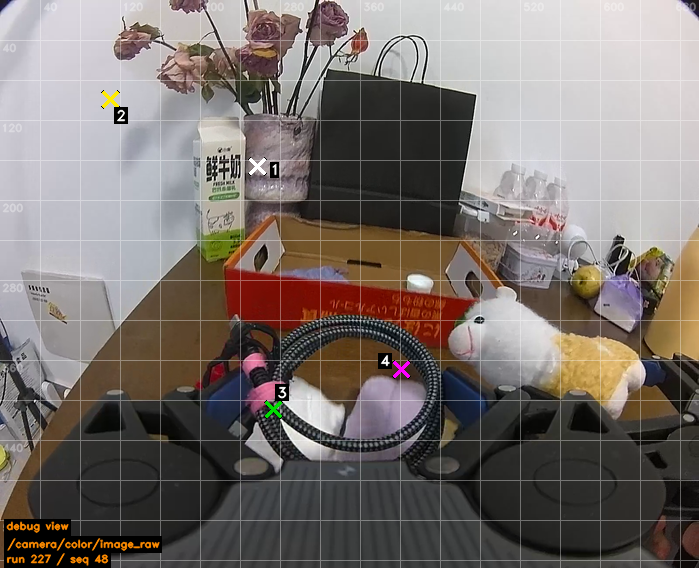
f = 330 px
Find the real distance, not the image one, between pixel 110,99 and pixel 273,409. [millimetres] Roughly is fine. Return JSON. {"value_mm": 788}
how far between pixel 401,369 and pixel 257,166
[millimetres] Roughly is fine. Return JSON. {"value_mm": 376}
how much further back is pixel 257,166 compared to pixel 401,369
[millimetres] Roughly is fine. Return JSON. {"value_mm": 151}
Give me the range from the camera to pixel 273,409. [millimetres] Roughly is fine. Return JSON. {"value_mm": 126}
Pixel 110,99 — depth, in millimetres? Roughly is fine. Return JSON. {"value_mm": 492}
